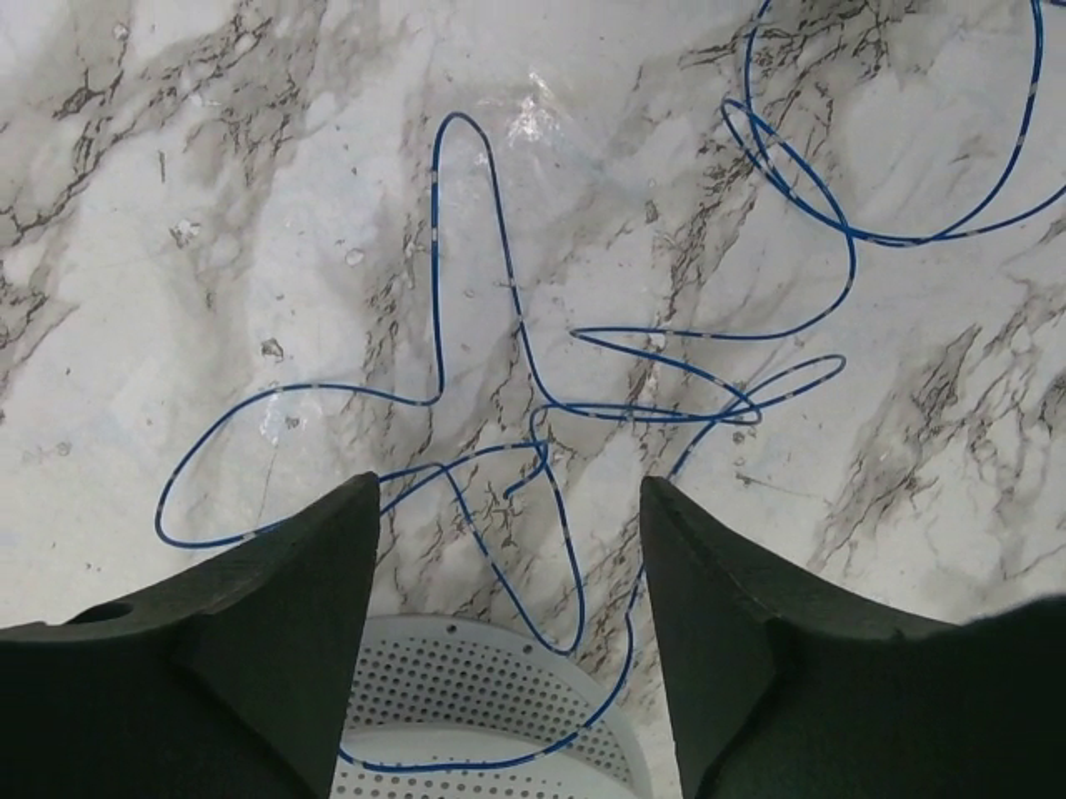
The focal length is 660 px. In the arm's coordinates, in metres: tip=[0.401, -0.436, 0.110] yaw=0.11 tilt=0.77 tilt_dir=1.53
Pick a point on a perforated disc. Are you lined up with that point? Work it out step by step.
Perforated disc: at (430, 673)
Where the gripper would land, going straight down: (484, 433)
Gap right in the picture ≈ -0.021 m
Gap up in the picture ≈ -0.091 m
Picture right, in the arm's axes = (cos(yaw), sin(yaw)) = (cos(0.11), sin(0.11)) = (0.994, 0.110)
Picture up, in the arm's axes = (-sin(yaw), cos(yaw)) = (-0.110, 0.994)
Move = gap right * picture right + gap up * picture up = -0.021 * (0.994, 0.110) + (-0.091) * (-0.110, 0.994) = (-0.011, -0.093) m
Goal = tip + move = (0.401, -0.436) + (-0.011, -0.093) = (0.390, -0.529) m
Length of the move = sqrt((-0.011)^2 + (-0.093)^2) = 0.094 m
Lined up (within 0.02 m)? 0.094 >= 0.02, so no
